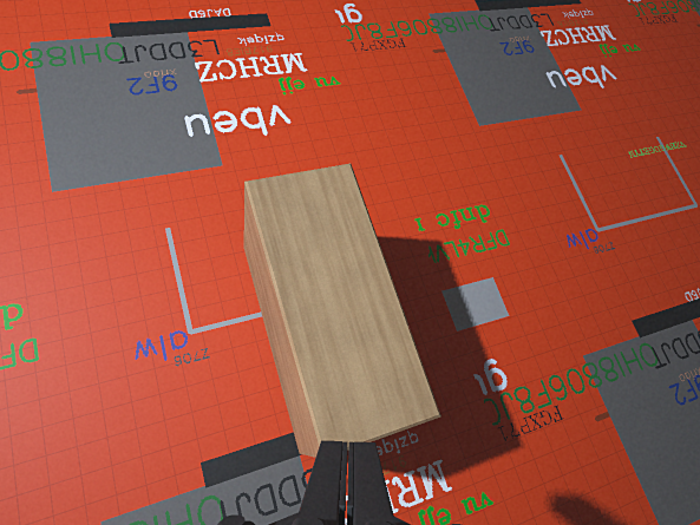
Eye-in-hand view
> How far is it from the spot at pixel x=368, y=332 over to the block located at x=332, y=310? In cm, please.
2.2
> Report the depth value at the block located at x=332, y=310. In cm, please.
24.2
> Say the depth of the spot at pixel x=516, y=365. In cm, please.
36.4
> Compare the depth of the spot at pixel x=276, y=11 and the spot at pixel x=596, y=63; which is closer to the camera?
spot at pixel x=276, y=11
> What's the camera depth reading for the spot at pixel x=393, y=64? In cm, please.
44.7
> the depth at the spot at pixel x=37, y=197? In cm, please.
33.1
